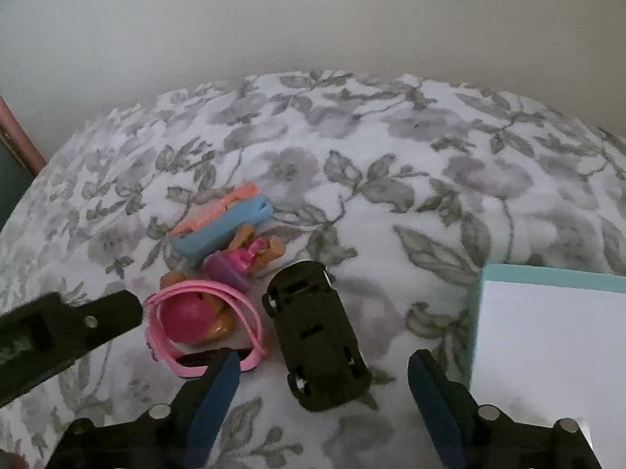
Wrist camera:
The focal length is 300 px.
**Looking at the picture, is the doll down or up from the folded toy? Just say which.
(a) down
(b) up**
a

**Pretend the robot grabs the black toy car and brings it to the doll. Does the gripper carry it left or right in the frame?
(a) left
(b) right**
a

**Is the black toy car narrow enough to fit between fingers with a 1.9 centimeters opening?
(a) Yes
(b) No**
b

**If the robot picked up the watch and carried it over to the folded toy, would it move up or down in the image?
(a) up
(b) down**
a

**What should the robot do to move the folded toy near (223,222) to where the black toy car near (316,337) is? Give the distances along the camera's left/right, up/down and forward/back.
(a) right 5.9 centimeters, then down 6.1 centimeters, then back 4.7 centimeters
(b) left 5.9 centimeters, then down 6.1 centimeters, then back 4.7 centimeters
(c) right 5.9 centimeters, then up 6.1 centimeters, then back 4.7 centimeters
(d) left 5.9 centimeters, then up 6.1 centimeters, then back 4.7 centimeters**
a

